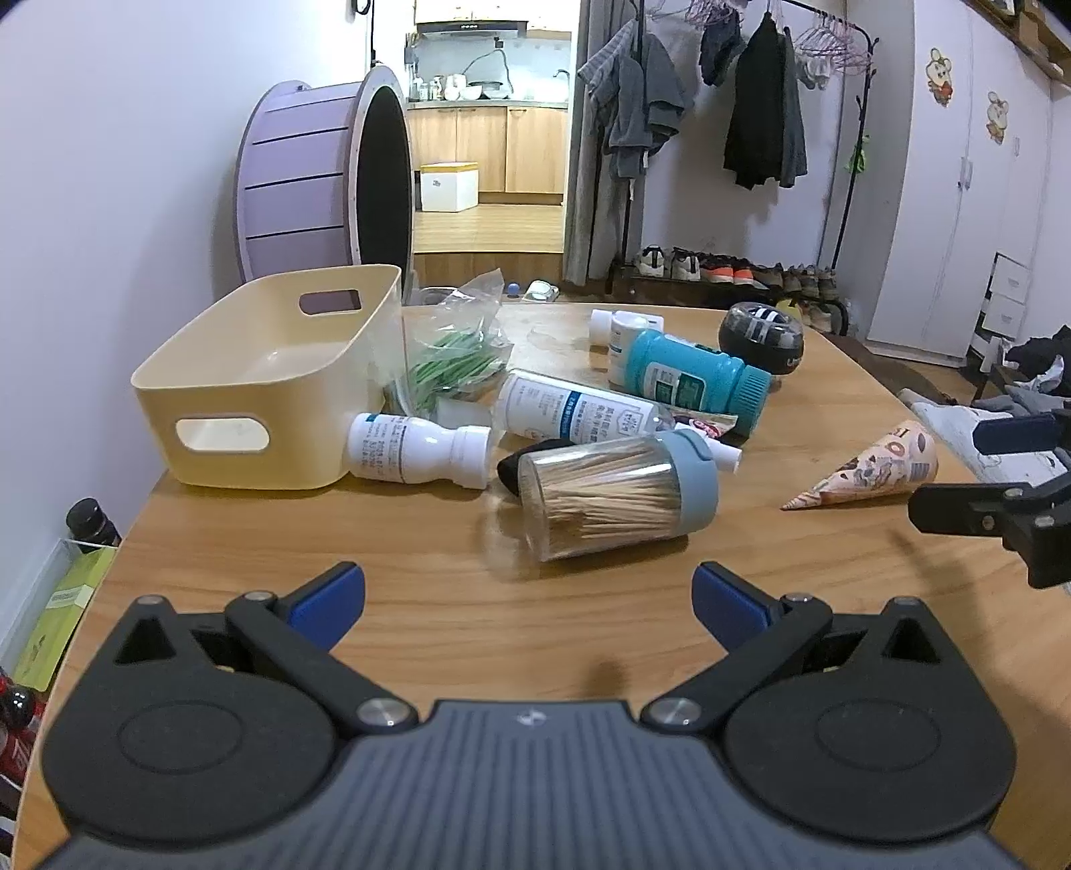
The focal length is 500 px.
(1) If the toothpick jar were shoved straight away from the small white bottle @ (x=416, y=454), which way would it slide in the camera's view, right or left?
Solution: Right
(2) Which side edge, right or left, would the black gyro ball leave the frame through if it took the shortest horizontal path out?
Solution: Right
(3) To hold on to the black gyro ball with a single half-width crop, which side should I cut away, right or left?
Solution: Left
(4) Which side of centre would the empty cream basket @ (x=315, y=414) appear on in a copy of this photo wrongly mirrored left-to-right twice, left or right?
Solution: Left
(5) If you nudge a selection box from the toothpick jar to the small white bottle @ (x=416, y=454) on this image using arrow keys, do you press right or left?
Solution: Left
